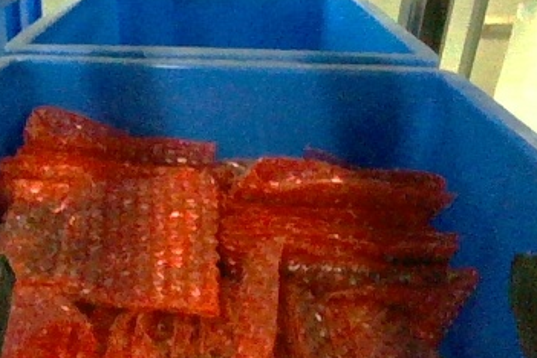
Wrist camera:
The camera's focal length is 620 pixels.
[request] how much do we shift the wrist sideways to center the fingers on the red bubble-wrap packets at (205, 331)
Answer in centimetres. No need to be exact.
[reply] Should be 1 centimeter to the left.
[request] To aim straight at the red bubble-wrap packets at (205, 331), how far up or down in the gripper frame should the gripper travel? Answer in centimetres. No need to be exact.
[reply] Moving 16 centimeters down aligns it.
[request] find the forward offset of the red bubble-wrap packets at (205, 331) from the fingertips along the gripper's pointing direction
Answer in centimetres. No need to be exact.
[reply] I'd say 14 centimeters.
